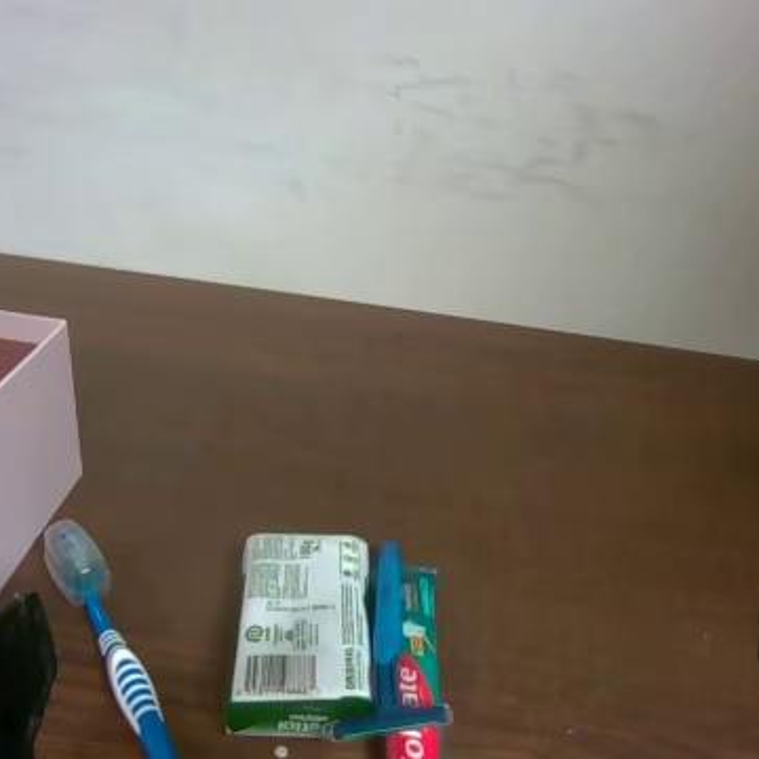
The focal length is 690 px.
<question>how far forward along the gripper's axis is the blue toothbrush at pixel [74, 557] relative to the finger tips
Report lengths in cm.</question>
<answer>It's 16.0 cm.</answer>
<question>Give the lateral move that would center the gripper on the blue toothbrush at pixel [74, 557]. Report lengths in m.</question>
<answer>Just about 0.131 m to the left.</answer>
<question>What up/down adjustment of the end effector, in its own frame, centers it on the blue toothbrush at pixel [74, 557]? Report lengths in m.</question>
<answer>It's 0.119 m down in the gripper's frame.</answer>
